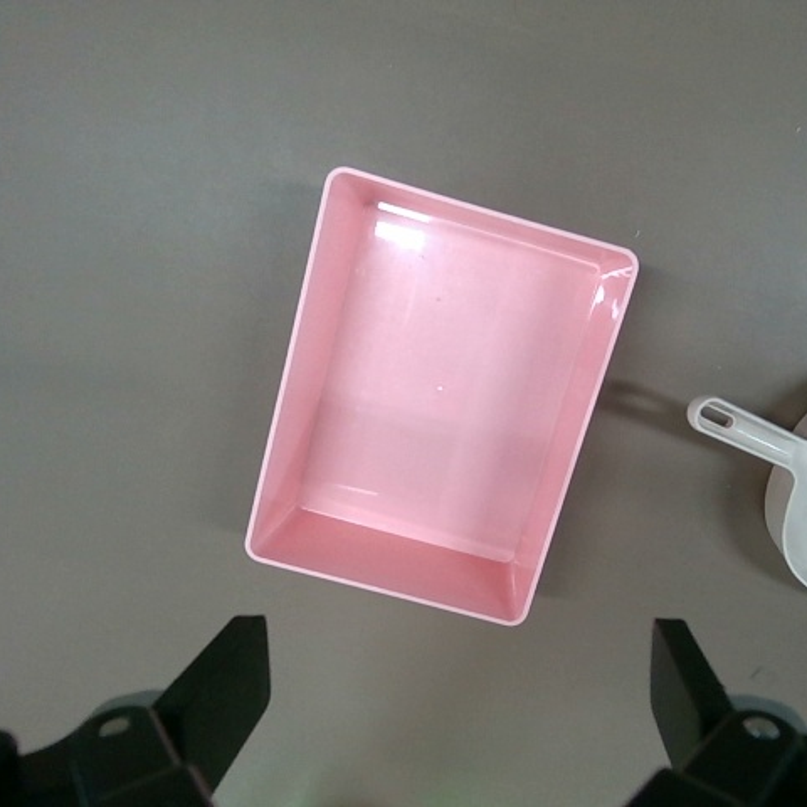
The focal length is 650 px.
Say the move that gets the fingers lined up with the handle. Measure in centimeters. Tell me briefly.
21.0 centimetres to the right and 1.3 centimetres up.
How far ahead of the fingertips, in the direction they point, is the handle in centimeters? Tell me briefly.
Close to 38.3 centimetres.
